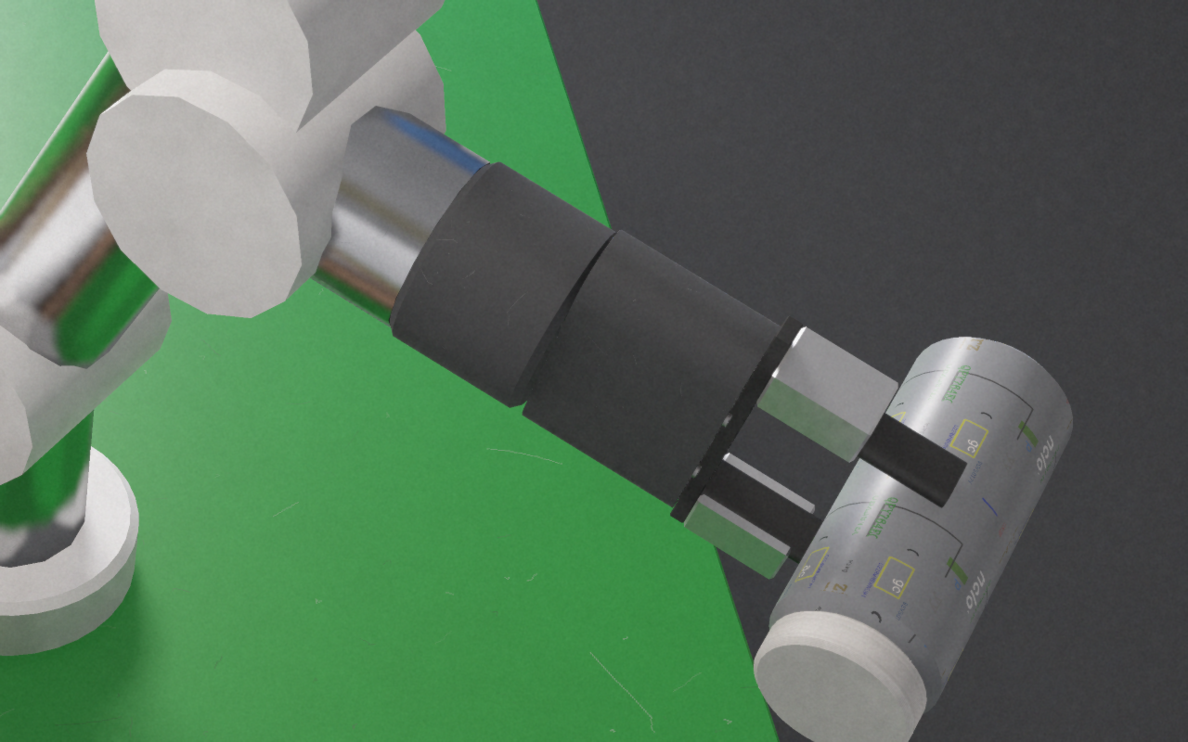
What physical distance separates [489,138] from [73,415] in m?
0.453

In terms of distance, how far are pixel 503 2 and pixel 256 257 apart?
70.0 centimetres

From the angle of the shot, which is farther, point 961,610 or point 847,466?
point 847,466

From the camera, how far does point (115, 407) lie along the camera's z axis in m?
1.232

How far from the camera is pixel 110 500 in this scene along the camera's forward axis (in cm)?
114.3

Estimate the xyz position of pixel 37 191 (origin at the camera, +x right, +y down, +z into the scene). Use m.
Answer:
(-0.208, -0.067, 0.958)

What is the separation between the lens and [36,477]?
107.1 centimetres

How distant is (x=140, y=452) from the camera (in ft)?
3.986

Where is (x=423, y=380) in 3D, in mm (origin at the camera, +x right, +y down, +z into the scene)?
(-86, 5, 1286)

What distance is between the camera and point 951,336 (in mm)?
2461

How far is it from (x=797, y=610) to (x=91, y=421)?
381 mm

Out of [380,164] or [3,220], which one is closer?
[380,164]

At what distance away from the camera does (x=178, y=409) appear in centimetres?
124.0

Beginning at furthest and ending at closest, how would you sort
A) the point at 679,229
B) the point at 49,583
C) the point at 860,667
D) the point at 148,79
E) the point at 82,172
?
the point at 679,229, the point at 49,583, the point at 82,172, the point at 148,79, the point at 860,667

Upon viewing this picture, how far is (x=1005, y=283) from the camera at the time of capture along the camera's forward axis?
8.316 feet

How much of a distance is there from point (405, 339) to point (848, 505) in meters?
0.162

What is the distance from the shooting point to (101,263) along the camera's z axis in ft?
3.139
